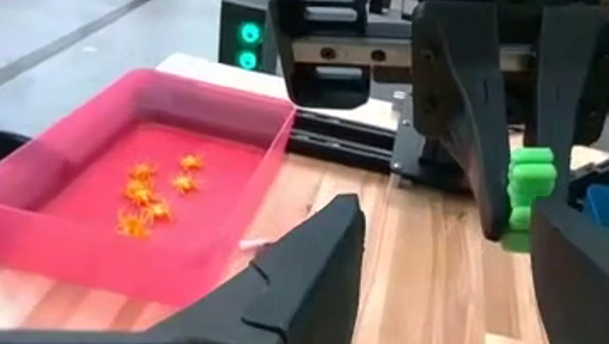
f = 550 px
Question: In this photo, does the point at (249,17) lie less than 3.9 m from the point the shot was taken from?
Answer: yep

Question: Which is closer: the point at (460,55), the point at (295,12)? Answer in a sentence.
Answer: In the comparison between the point at (460,55) and the point at (295,12), the closer to the camera is the point at (460,55).

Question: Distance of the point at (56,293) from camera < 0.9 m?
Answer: yep

